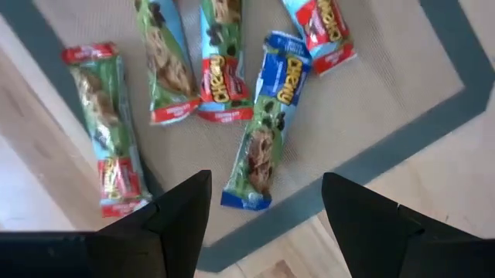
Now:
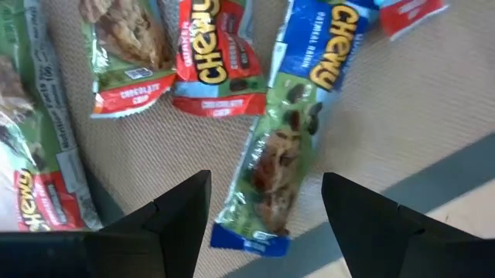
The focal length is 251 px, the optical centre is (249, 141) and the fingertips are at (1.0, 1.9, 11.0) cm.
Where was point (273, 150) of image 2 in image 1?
[257, 140]
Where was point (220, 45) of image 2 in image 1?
[226, 82]
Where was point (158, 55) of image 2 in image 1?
[190, 88]
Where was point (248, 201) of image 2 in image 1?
[244, 173]
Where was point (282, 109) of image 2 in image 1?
[262, 116]
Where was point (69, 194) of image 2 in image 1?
[134, 172]
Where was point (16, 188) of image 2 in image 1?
[102, 168]
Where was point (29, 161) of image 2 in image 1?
[111, 151]
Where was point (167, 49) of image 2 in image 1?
[194, 84]
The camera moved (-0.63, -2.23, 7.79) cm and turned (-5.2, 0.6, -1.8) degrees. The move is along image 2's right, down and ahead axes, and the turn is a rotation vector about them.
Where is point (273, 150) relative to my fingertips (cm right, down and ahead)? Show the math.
Same point in image 1: (257, 140)
Lens distortion: small
With the camera's turn undone = (257, 140) rotated by (5.2, -0.6, 1.8) degrees = (255, 117)
Disparity in y = 117 − 150 = -33 px
Pixels from centre = 117 − 141 = -24 px
Depth = (focal length × move down − pixels from centre × move ahead) / disparity = (251 × (-2.23) − (-24) × 7.79) / (-33) = (-559.73 − (-186.96)) / (-33) = -372.77 / (-33) = 11.3 cm
Right of the camera = (x − centre x) × depth / focal length = (273 − 249) × 11.3 / 251 = 1.1 cm
Down from the camera = (y − centre y) × depth / focal length = (150 − 141) × 11.3 / 251 = 0.4 cm
From the fingertips = (right, down, depth) − fingertips = (1.1, 0.4, 11.3) − (1.0, 1.9, 11.0) = (0.1, -1.5, 0.3) cm
Between the fingers? maybe
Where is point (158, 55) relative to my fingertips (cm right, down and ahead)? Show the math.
Same point in image 1: (190, 88)
Lens distortion: small
With the camera's turn undone = (190, 88) rotated by (5.2, -0.6, 1.8) degrees = (188, 62)
Disparity in x = 188 − 158 = 30 px
Pixels from centre = 188 − 249 = -61 px
Depth = (focal length × move right − pixels from centre × move ahead) / disparity = (251 × (-0.63) − (-61) × 7.79) / 30 = (-158.13 − (-475.19)) / 30 = 317.06 / 30 = 10.6 cm
Right of the camera = (x − centre x) × depth / focal length = (158 − 249) × 10.6 / 251 = -3.8 cm
Down from the camera = (y − centre y) × depth / focal length = (55 − 141) × 10.6 / 251 = -3.6 cm
From the fingertips = (right, down, depth) − fingertips = (-3.8, -3.6, 10.6) − (1.0, 1.9, 11.0) = (-4.8, -5.5, -0.4) cm
Between the fingers? no
